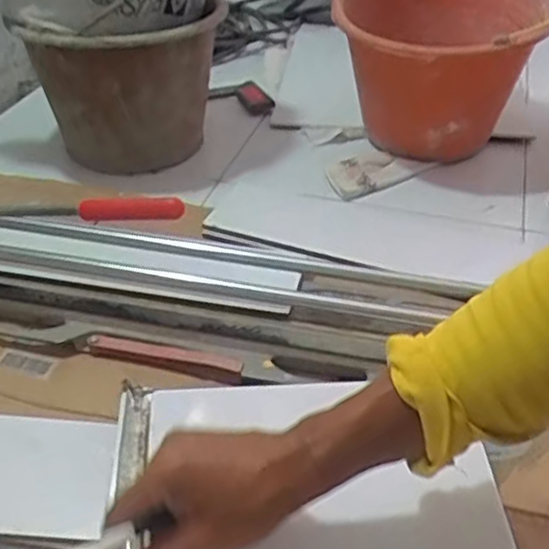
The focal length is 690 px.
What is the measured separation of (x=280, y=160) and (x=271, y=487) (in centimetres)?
65.1

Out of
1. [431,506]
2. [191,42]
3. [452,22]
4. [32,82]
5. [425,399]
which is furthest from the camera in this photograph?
[32,82]

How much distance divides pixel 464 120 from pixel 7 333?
25.00 inches

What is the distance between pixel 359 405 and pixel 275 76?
2.997 feet

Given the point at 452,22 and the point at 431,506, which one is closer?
the point at 431,506

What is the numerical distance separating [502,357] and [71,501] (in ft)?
1.113

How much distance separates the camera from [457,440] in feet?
1.428

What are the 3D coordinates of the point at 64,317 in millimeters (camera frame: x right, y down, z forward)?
(-210, 43, 698)

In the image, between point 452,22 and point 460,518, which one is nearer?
point 460,518

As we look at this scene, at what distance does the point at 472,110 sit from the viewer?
92.4 centimetres

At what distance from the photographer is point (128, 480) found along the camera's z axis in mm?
537

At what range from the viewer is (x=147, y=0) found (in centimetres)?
84.2

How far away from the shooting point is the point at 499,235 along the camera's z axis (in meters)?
0.859

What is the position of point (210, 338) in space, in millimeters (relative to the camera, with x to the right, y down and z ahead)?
(-62, 62, 675)

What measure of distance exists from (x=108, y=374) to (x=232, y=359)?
0.381 ft

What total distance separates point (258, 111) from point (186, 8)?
0.226m

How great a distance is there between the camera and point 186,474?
0.432 m

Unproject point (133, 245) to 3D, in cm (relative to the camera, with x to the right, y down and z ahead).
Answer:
(-14.2, -2.9, 70.0)

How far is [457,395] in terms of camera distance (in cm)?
42.2

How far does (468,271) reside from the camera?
0.833m

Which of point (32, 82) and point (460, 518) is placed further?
point (32, 82)

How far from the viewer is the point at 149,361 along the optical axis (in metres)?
0.660

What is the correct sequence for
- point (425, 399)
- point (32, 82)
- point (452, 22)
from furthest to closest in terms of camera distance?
point (32, 82), point (452, 22), point (425, 399)
